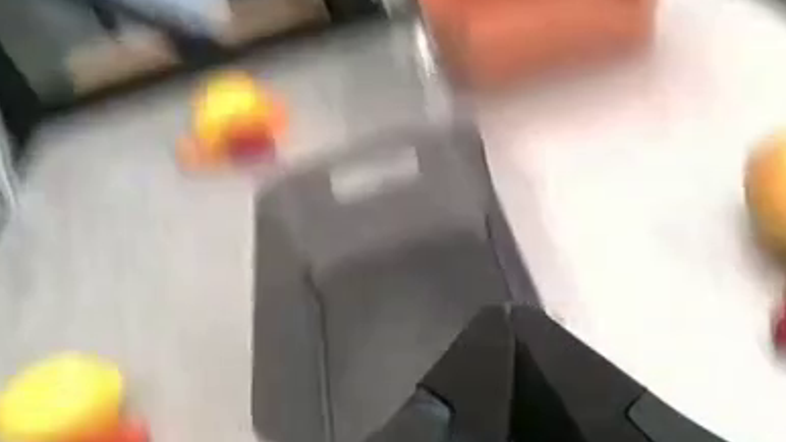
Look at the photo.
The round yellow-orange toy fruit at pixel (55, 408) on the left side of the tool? yes
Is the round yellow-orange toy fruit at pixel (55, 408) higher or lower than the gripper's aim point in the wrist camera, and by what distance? down by 167 mm
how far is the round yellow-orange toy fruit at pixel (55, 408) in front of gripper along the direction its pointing about 201 mm
